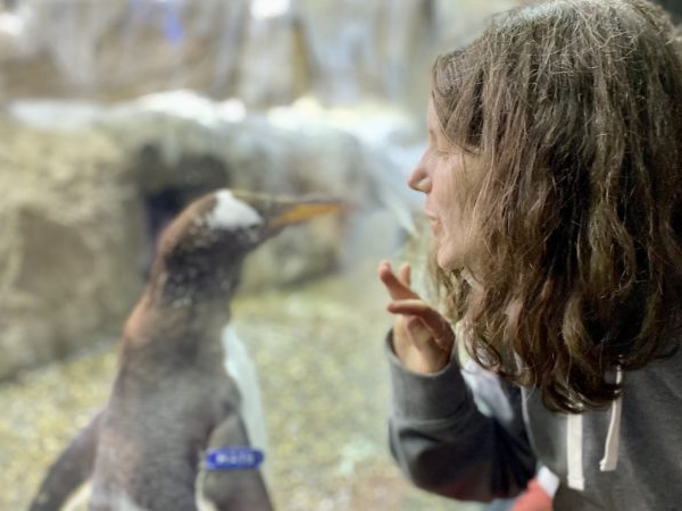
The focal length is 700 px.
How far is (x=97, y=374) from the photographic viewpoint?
1.49 m

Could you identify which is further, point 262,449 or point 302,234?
point 302,234

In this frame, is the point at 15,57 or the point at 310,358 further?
the point at 15,57

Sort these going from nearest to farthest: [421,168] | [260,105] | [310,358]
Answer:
[421,168]
[310,358]
[260,105]

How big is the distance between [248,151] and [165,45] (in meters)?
0.80

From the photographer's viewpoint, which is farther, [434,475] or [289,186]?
[289,186]

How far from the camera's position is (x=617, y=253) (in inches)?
22.0

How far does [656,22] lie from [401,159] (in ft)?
2.53

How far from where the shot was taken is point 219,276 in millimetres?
938

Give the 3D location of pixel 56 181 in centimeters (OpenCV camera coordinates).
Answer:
(-66, -17, 165)

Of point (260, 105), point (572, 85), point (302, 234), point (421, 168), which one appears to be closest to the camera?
point (572, 85)

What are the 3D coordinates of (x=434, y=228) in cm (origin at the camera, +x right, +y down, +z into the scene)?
(9, -3, 70)

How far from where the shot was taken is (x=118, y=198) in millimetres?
1564

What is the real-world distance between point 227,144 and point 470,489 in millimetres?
927

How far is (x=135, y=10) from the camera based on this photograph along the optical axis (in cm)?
205

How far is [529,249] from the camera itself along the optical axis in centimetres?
57

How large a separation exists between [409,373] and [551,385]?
199 millimetres

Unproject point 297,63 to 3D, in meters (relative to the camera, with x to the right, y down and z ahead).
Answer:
(-0.14, -0.62, 2.25)

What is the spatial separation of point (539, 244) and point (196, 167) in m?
0.99

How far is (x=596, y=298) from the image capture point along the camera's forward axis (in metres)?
0.58

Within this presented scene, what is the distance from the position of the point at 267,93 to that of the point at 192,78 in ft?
0.89

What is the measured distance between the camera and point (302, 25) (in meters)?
2.21

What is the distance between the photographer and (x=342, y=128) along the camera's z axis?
172 centimetres
